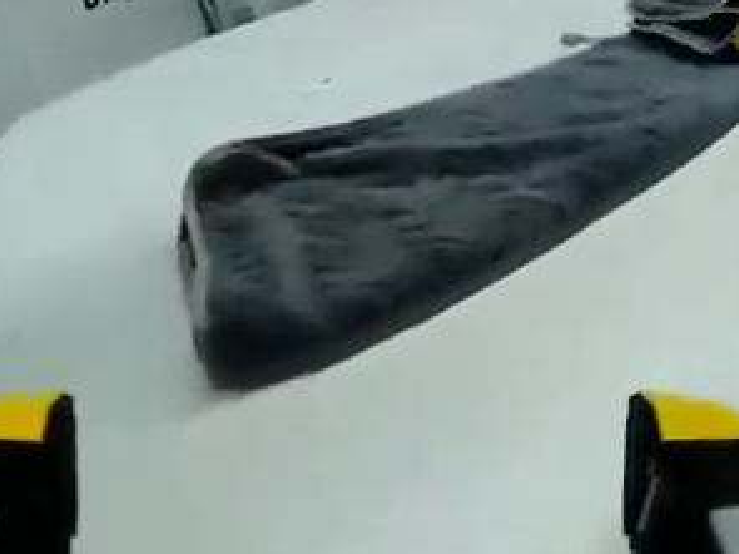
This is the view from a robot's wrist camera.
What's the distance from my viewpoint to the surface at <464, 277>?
24.0 centimeters
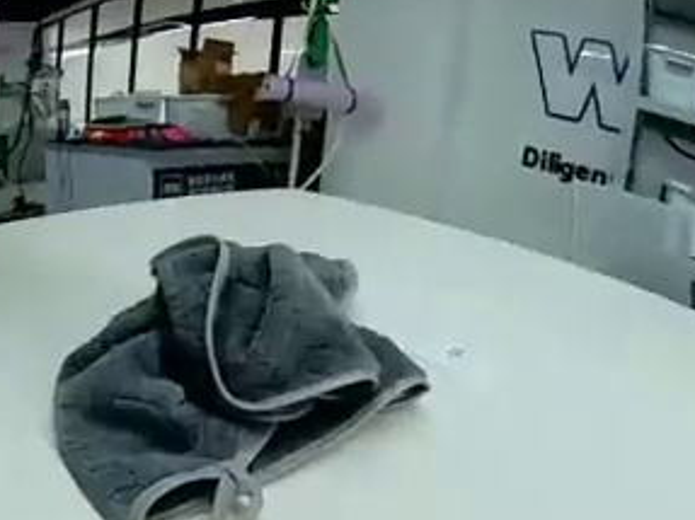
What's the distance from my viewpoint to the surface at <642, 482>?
27.9 centimeters
